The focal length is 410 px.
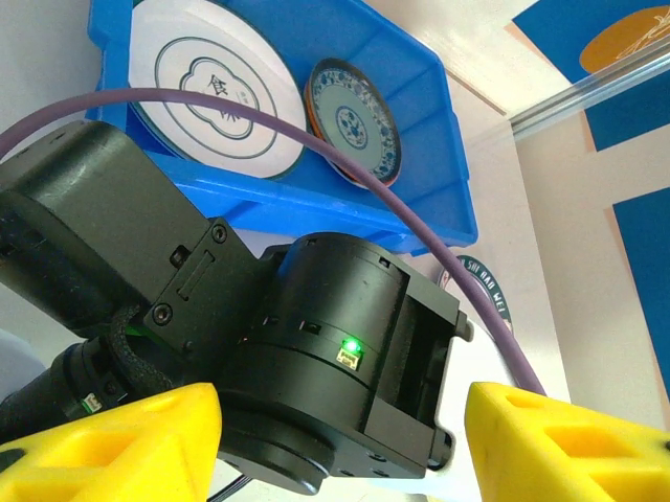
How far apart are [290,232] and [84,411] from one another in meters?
0.237

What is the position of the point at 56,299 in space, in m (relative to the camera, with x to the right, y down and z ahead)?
(-0.094, 0.017, 0.137)

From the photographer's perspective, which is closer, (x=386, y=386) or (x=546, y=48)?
(x=386, y=386)

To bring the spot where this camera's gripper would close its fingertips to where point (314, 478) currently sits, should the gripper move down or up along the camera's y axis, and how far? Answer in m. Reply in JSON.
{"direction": "down", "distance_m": 0.032}

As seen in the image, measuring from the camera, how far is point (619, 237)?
743 millimetres

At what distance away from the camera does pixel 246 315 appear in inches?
6.40

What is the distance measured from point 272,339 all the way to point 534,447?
8.3cm

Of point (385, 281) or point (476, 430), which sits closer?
point (476, 430)

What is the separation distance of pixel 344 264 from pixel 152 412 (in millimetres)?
83

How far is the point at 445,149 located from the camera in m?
0.474

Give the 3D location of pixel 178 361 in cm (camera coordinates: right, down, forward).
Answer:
(-5.3, 3.8, 13.9)

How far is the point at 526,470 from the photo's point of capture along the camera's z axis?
65 millimetres

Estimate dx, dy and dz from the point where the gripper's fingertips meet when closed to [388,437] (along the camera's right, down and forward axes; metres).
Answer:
(0.014, 0.020, 0.026)

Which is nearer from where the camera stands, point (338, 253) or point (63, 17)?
point (338, 253)

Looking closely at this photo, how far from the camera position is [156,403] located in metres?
0.080

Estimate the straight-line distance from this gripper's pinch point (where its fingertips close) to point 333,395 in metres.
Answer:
0.026

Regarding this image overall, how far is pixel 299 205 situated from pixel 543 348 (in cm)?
58.2

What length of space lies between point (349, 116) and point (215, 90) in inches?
6.56

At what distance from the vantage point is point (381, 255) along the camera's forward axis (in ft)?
0.495

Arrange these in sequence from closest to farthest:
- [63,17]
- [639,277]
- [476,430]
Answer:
[476,430], [63,17], [639,277]

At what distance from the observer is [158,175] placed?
0.140 meters

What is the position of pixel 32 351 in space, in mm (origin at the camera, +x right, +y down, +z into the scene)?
(-179, 60, 241)

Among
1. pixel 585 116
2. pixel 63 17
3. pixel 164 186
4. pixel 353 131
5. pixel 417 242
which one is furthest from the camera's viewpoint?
pixel 585 116

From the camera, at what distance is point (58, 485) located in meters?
0.059

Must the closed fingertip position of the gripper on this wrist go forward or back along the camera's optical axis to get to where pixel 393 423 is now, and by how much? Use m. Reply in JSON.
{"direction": "forward", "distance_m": 0.029}

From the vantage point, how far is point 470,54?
0.716 m

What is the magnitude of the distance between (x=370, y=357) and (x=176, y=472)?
7.0 centimetres
